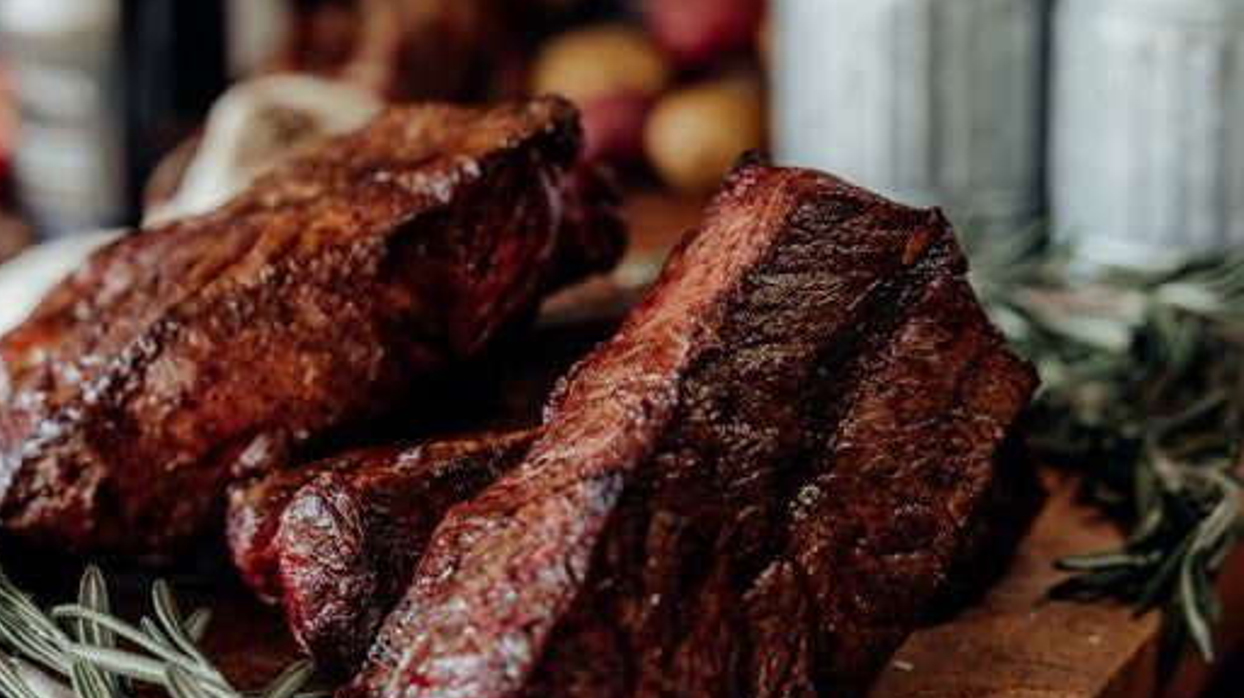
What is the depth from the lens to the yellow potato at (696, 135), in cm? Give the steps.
Opposite edges: (643, 135), (766, 135)
Actual span across the line of sight ≈ 4.3 cm
Apparent span = 766 − 643 = 123 px
Focal length ≈ 3460 px
Depth = focal length × actual span ÷ apparent span = 3460 × 4.3 ÷ 123 = 121.0 cm
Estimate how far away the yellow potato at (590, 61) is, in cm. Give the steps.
Opposite edges: (530, 85), (668, 68)
Actual span across the line of sight ≈ 5.0 cm
Apparent span = √((668 − 530)² + (85 − 68)²) = 139 px
Depth = focal length × actual span ÷ apparent span = 3460 × 5.0 ÷ 139 = 124.5 cm
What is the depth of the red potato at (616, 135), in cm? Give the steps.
Opposite edges: (618, 91), (618, 170)
Actual span across the line of sight ≈ 2.8 cm
Apparent span = 170 − 91 = 79 px
Depth = focal length × actual span ÷ apparent span = 3460 × 2.8 ÷ 79 = 122.6 cm
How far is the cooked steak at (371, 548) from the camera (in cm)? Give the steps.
Opposite edges: (530, 427), (336, 678)
Actual span across the line of sight ≈ 7.2 cm
Apparent span = √((530 − 336)² + (678 − 427)²) = 317 px
Depth = focal length × actual span ÷ apparent span = 3460 × 7.2 ÷ 317 = 78.6 cm
